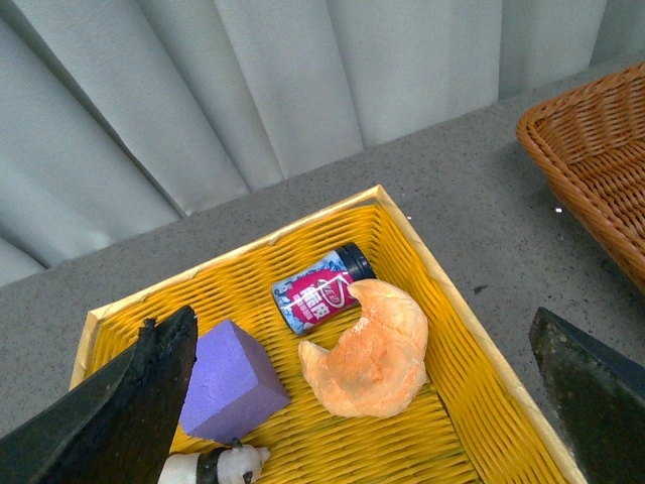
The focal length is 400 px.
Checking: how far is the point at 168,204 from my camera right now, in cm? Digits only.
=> 46.0
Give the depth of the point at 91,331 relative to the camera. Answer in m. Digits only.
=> 0.332
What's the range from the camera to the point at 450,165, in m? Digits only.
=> 0.418
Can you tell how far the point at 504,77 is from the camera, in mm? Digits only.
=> 456
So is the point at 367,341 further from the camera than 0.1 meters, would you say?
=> yes
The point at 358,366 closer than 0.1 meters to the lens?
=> no
